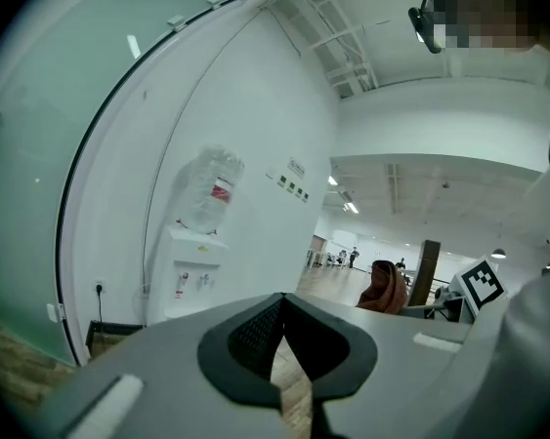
farther from camera (pixel 165,301 vs pixel 288,106): pixel 288,106
front-most of pixel 272,276, pixel 368,210: pixel 272,276
closer to camera (pixel 237,293 vs pixel 198,289): pixel 198,289
pixel 218,165 observed depth (centimeters): 65.6
